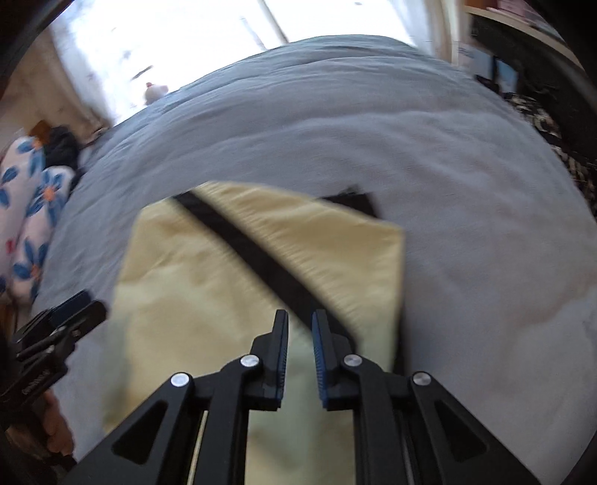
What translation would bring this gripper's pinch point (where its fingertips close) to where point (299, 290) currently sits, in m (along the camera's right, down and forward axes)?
(-0.001, -0.014, 0.026)

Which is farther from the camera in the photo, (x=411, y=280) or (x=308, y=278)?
(x=411, y=280)

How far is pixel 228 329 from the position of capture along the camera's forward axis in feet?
0.503

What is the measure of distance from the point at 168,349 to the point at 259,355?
4.39 inches

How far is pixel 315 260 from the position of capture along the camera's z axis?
0.161 meters

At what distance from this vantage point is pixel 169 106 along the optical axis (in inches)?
22.43

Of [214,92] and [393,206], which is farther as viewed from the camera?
[214,92]

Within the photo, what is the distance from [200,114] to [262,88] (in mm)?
155

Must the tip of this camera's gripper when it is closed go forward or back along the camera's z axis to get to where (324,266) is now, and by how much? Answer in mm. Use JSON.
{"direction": "forward", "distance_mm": 30}

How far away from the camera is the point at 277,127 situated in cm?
32.0

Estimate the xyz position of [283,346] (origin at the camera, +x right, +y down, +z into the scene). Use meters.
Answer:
(-0.007, 0.038, 0.092)

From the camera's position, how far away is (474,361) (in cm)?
12.9

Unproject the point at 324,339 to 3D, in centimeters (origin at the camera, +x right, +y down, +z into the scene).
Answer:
(1.1, 3.5, 9.3)

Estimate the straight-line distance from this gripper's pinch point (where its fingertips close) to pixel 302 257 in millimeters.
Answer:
49

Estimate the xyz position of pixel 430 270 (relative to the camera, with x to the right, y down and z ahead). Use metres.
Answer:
(0.114, 0.012, 0.176)

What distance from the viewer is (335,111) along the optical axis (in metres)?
0.310

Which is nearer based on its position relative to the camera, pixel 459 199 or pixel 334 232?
pixel 334 232

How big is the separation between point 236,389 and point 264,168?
0.268 metres

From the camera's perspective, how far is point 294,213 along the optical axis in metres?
0.175

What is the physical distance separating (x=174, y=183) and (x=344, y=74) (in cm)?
41.9

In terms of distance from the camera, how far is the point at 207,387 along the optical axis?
6.8 cm

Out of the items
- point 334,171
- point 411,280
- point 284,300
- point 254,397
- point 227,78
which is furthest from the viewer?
point 227,78

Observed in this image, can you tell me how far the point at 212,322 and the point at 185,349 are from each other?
32mm

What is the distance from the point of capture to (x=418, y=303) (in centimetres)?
16.6

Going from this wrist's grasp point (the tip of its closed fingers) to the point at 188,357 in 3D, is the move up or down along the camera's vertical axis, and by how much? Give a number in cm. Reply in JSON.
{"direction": "down", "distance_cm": 3.9}

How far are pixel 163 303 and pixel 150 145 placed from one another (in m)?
0.481

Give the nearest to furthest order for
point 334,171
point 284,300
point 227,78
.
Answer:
point 284,300
point 334,171
point 227,78
